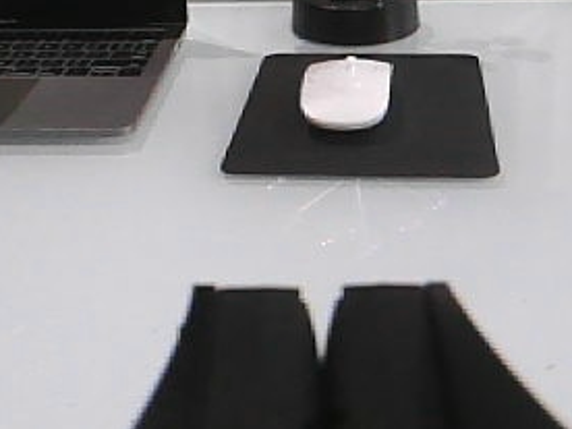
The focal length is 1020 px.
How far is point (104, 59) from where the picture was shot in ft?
2.455

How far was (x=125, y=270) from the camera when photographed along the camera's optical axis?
511 millimetres

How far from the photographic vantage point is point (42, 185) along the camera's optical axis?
0.595 metres

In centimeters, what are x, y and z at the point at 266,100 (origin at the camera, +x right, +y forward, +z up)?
(-1.3, 68.7, 7.7)

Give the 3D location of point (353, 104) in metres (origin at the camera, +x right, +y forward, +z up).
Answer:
(0.042, 0.630, 0.068)

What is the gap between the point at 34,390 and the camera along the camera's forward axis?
432 millimetres

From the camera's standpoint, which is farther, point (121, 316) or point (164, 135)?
point (164, 135)

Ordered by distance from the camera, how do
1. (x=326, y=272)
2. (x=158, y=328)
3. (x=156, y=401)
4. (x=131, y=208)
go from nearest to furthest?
1. (x=156, y=401)
2. (x=158, y=328)
3. (x=326, y=272)
4. (x=131, y=208)

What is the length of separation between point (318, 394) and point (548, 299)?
15.44 inches

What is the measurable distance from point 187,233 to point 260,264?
0.051m

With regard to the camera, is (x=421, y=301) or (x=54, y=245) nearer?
(x=421, y=301)

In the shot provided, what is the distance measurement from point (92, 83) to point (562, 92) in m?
0.323

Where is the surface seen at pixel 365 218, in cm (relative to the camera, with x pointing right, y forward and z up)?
(4.2, 54.4, -0.2)

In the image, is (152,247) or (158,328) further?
(152,247)

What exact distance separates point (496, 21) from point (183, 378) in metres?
0.763

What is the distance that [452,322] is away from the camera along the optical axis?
10.9cm

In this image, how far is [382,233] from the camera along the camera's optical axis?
531mm

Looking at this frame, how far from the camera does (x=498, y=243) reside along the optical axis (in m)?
0.518

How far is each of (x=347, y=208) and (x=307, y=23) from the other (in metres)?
0.283

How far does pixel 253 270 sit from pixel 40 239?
0.118m

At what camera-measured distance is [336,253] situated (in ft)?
1.695

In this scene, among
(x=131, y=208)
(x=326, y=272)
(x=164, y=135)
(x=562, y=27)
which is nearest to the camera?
(x=326, y=272)

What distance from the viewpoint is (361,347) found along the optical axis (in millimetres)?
109
